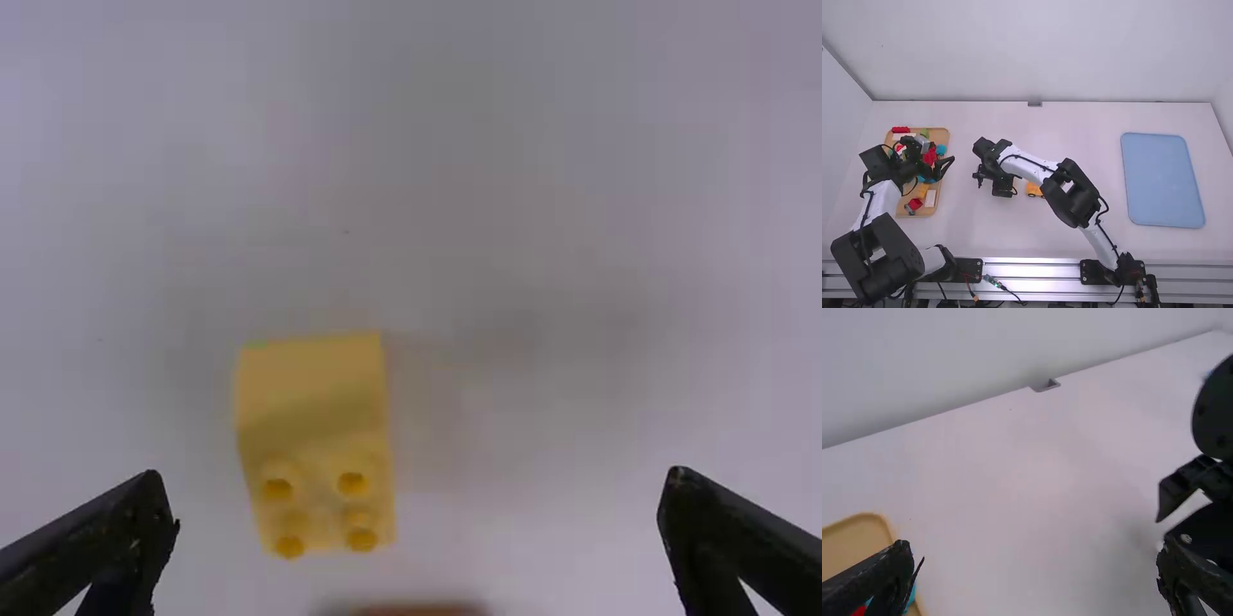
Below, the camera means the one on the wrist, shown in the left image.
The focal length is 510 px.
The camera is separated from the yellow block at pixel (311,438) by 10 centimetres.
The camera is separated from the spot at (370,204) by 10 centimetres.
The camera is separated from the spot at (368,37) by 9 centimetres.
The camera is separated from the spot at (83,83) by 9 centimetres.
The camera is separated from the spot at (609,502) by 14 centimetres.
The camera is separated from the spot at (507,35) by 9 centimetres.
